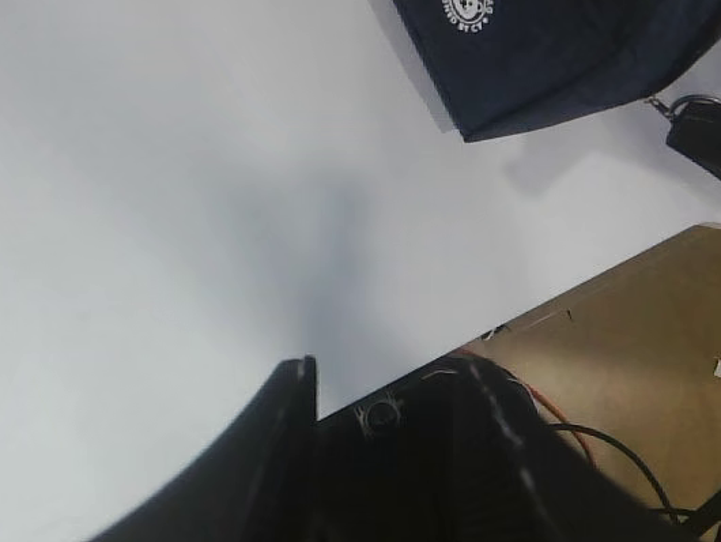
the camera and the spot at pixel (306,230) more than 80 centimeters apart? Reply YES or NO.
NO
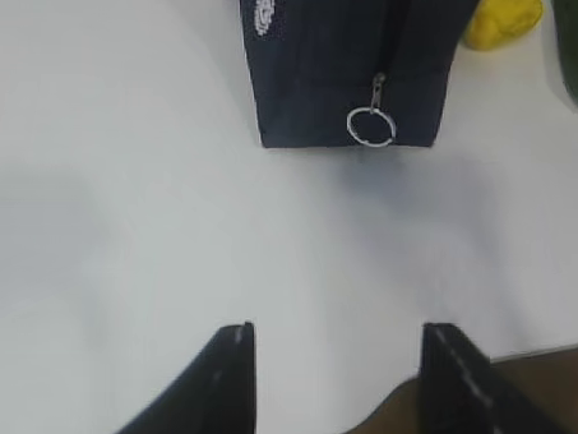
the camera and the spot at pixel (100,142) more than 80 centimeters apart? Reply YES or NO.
NO
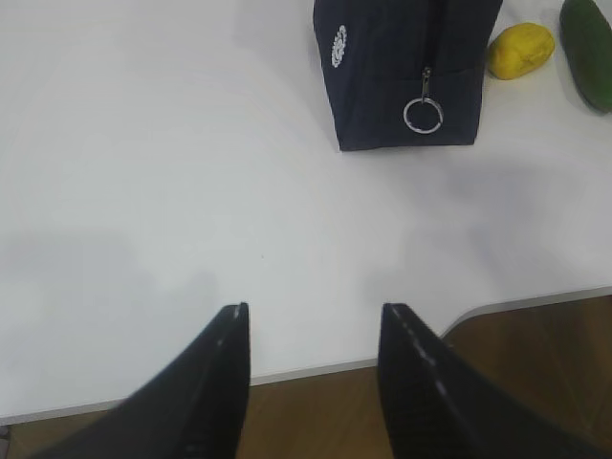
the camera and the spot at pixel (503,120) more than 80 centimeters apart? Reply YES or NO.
NO
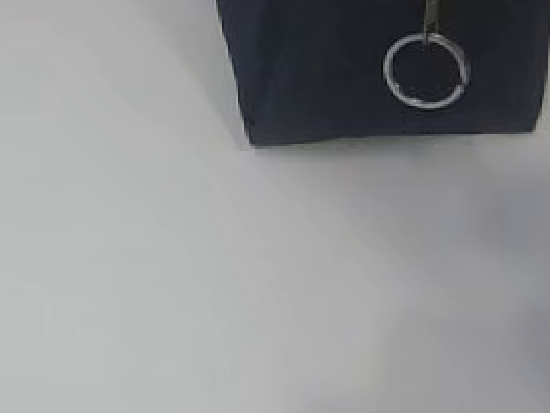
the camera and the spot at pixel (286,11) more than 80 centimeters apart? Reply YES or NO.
NO
